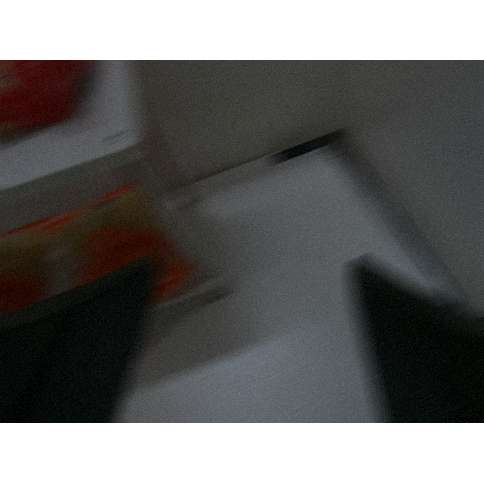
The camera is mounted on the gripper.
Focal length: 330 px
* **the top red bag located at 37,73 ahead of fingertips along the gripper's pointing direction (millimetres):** 196
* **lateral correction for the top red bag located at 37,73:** left
